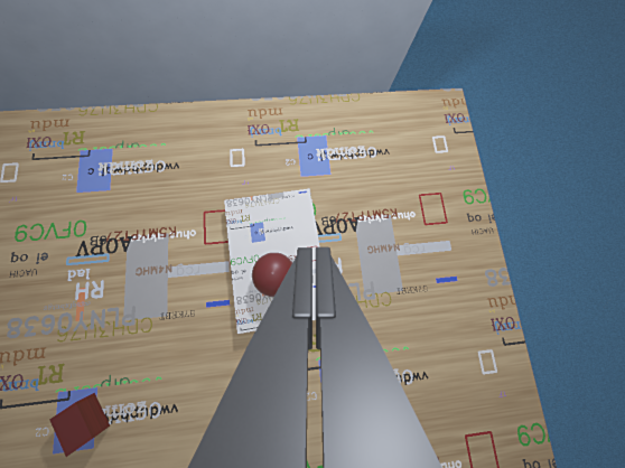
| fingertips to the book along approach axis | 11.6 inches |
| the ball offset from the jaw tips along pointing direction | 8.5 inches |
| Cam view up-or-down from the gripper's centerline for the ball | Down |
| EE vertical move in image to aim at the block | Down |
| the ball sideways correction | Left 2.1 inches |
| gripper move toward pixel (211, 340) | Left 5.5 inches; down 11.5 inches; forward 8.6 inches |
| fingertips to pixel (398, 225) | 16.0 inches |
